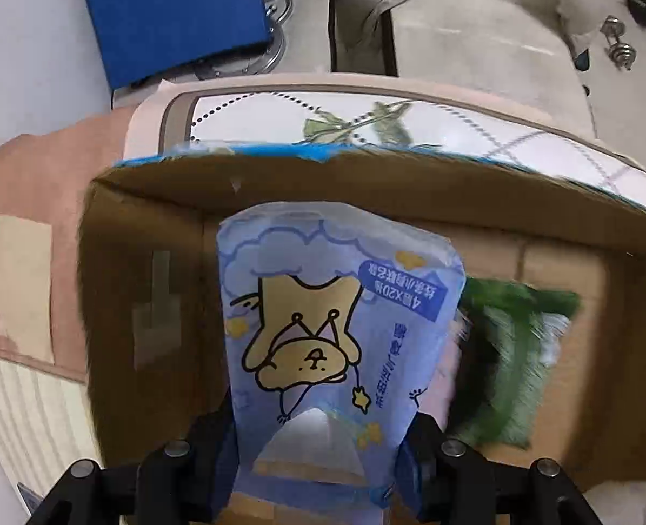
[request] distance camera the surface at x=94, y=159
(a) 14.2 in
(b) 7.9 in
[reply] b
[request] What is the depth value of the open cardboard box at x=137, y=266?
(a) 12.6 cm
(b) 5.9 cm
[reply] a
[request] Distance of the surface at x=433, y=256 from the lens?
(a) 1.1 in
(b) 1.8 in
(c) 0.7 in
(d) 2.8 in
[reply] d
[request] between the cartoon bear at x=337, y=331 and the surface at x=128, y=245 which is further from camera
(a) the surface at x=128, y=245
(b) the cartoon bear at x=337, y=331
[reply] a
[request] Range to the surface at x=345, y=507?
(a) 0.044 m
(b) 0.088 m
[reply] b
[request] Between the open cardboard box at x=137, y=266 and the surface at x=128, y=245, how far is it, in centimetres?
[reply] 1.2 cm
